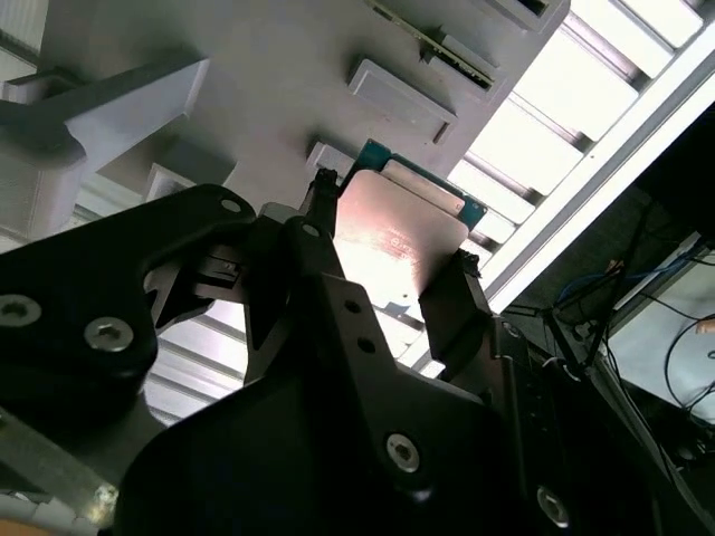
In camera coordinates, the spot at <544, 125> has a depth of 9.7 inches.
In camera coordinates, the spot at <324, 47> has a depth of 8.7 inches.
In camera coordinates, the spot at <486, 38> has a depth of 8.5 inches.
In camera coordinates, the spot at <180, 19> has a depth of 8.4 inches.
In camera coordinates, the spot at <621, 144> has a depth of 9.8 inches.
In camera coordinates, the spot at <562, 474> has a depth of 2.9 inches.
